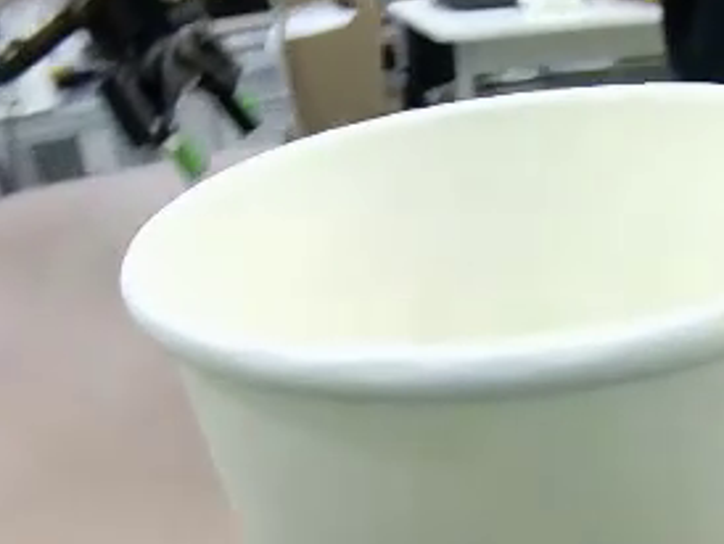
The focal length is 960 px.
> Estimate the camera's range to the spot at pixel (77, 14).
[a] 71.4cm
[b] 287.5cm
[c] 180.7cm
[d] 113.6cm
a
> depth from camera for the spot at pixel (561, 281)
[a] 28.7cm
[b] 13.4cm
b
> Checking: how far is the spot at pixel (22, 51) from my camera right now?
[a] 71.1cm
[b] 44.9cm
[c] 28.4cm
a
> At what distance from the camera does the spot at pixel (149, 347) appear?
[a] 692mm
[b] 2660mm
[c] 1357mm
a
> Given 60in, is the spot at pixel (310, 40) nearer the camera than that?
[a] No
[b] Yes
b
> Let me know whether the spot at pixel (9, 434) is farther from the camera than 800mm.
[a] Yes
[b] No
b
